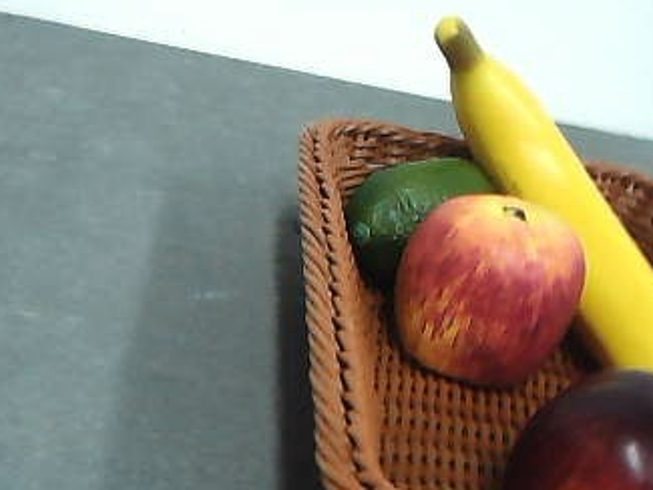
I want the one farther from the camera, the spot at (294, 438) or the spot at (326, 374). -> the spot at (294, 438)
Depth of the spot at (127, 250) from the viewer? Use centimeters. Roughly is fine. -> around 42 cm
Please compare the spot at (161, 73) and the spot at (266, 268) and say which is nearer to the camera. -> the spot at (266, 268)
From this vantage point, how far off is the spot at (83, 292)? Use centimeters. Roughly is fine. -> around 38 cm
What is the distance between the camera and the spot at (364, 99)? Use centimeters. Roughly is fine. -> around 70 cm
